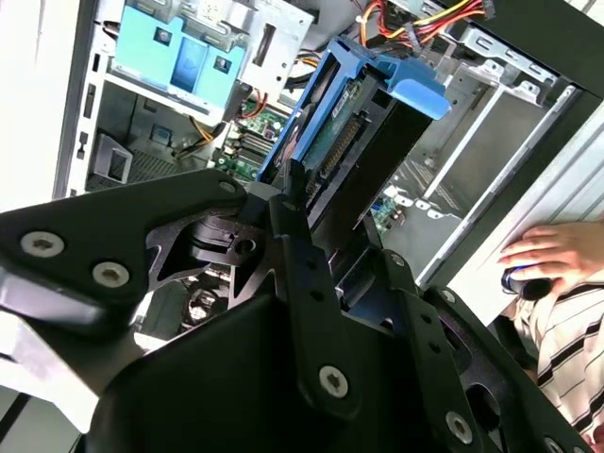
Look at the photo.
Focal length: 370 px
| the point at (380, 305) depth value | 11.4cm |
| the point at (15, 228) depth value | 6.6cm |
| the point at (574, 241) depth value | 49.3cm |
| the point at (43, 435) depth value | 144.2cm |
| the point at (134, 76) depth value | 26.6cm |
